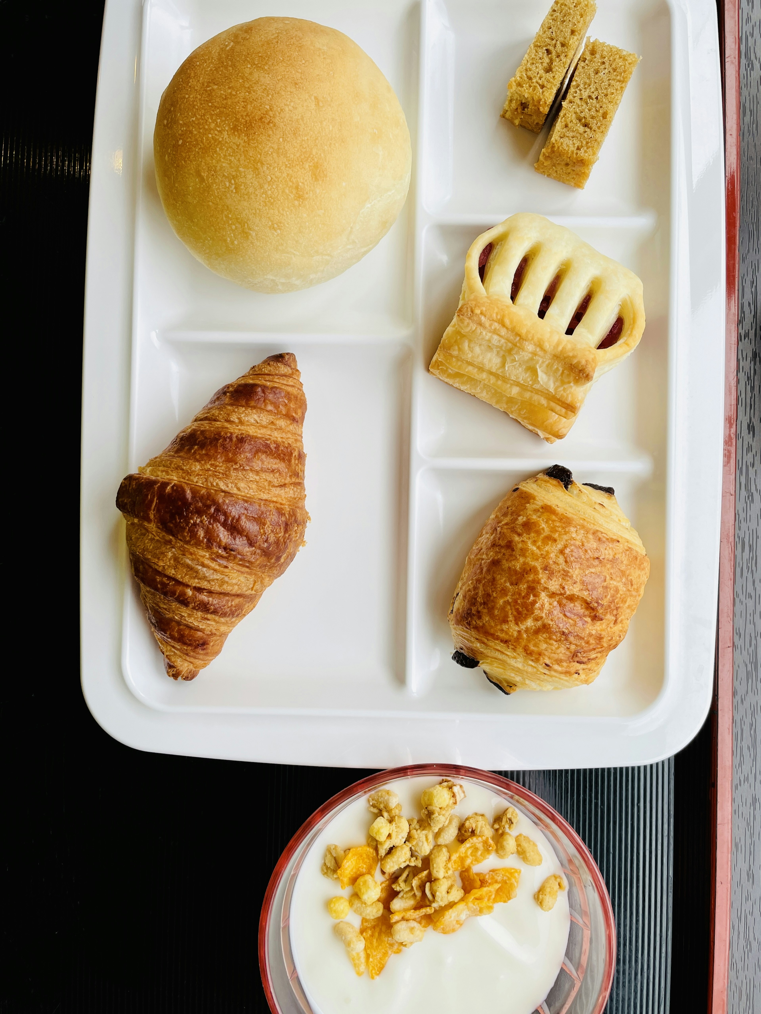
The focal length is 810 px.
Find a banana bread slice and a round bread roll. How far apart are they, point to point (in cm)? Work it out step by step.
Banana bread slice: at (586, 112), depth ≈ 25.4 cm
Round bread roll: at (281, 153), depth ≈ 23.1 cm
Difference in the image plane ≈ 9.6 cm
Depth difference = 25.4 - 23.1 = 2.3 cm
Straight-line distance = sqrt(difference in the image plane^2 + depth difference^2) = sqrt(9.6^2 + 2.3^2) = 9.9 cm
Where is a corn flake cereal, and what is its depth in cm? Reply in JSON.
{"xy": [379, 943], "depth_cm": 25.4}
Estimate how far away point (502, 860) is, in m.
0.257
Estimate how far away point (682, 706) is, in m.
0.264
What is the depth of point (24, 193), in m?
0.287
